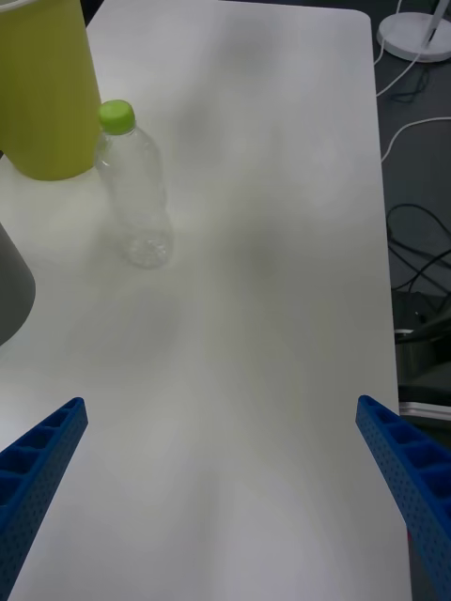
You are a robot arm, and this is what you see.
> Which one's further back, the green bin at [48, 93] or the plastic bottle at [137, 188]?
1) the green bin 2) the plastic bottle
1
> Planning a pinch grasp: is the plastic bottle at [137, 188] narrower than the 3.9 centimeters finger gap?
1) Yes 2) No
2
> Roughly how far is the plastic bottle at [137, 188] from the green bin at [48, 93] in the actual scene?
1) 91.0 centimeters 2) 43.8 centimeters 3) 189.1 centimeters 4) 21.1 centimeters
4
